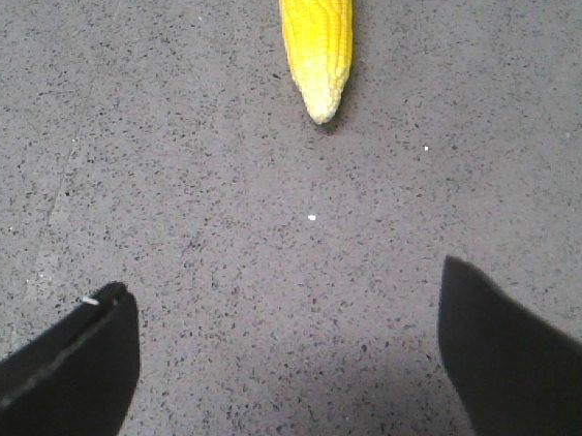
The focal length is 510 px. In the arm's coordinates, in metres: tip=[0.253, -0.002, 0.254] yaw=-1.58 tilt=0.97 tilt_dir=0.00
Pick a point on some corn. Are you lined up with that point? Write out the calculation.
Corn: pixel (316, 24)
Spot straight below the gripper: (300, 425)
Offset right in the image ~ 0.018 m
Offset up in the image ~ 0.220 m
Image right, in the arm's axes = (cos(yaw), sin(yaw)) = (cos(-1.58), sin(-1.58)) = (-0.009, -1.000)
Image up, in the arm's axes = (-sin(yaw), cos(yaw)) = (1.000, -0.009)
Move = offset right * image right + offset up * image up = 0.018 * (-0.009, -1.000) + 0.220 * (1.000, -0.009) = (0.220, -0.020) m
New position = tip + move = (0.253, -0.002) + (0.220, -0.020) = (0.473, -0.022) m
Length of the move = sqrt(0.220**2 + (-0.020)**2) = 0.221 m
Lined up (within 0.02 m)? 0.221 >= 0.02, so no
